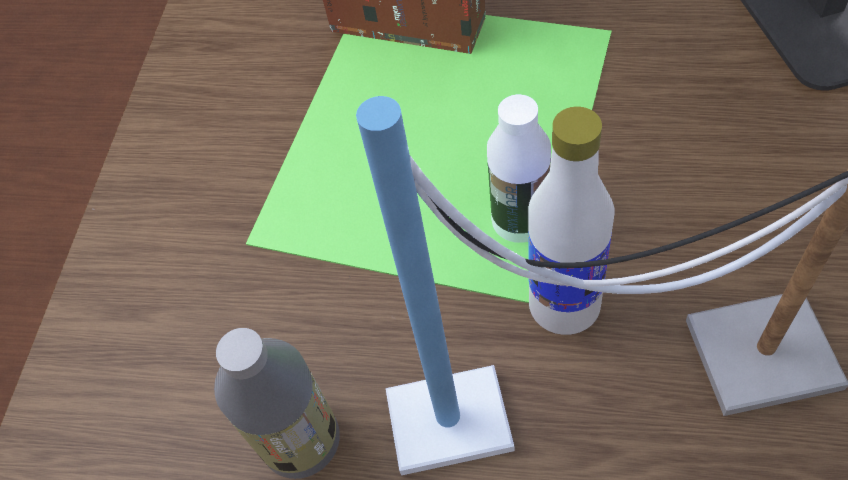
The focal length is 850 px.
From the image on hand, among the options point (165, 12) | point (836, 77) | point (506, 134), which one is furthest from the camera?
point (165, 12)

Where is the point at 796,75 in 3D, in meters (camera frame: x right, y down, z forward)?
(0.358, -0.158, 0.815)

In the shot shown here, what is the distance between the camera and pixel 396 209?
40.3 centimetres

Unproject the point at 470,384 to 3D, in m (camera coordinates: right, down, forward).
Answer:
(0.037, 0.114, 0.671)

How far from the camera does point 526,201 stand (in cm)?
69.7

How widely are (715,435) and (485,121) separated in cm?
36.1

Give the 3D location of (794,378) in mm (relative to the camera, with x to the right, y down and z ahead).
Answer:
(282, 105, 645)

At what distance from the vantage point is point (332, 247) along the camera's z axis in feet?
2.52

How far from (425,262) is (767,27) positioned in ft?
1.86

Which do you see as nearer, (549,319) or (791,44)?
(549,319)

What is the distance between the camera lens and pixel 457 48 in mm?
878

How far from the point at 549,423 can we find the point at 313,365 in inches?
7.89

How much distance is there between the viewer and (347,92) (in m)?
0.87

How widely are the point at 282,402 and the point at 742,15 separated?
0.62 meters

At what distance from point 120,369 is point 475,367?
0.30m

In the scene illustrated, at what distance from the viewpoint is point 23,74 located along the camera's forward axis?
1950 mm

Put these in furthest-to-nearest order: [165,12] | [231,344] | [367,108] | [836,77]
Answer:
1. [165,12]
2. [836,77]
3. [231,344]
4. [367,108]

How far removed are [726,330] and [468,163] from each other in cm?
27.8

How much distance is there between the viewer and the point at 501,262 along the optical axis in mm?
478

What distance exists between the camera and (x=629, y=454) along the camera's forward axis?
64.3 cm

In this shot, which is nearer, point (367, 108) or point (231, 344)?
point (367, 108)

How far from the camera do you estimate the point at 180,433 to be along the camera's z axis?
2.266ft

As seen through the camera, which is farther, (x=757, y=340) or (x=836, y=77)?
(x=836, y=77)
